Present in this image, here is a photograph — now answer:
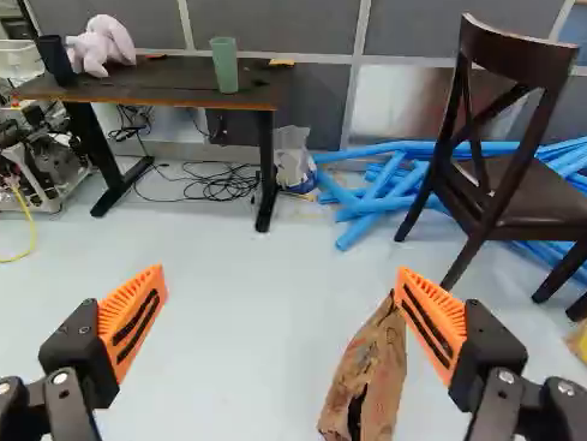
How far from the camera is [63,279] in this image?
115.8cm

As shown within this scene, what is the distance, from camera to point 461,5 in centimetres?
128.3

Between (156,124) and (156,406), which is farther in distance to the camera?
(156,124)

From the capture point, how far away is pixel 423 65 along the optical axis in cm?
145.3

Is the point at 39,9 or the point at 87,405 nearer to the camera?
the point at 87,405

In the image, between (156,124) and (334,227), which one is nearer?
(334,227)

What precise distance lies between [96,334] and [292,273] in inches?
44.31

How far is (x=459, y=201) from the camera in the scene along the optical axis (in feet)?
3.18

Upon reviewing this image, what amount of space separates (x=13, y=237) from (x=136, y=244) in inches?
24.52

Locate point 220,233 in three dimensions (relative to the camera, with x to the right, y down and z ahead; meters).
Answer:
(-0.359, 0.067, 1.386)

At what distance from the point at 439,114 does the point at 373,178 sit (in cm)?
50.5

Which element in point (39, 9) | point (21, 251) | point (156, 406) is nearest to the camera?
point (156, 406)

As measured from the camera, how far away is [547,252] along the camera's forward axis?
124.5cm

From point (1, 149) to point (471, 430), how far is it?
5.572ft

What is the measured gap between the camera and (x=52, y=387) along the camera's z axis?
9.8 cm

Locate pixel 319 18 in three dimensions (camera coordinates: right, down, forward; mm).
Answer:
(126, -975, 1370)

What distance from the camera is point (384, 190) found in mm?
1477

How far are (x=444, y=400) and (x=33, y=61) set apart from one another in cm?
214.0

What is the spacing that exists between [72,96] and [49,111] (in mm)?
516

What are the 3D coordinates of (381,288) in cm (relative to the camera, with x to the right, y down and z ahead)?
(35.0, 27.7, 118.2)

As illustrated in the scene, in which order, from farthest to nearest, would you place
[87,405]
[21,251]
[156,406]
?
[21,251]
[156,406]
[87,405]

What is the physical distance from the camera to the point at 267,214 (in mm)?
1435

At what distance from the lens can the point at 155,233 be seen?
1.37 metres
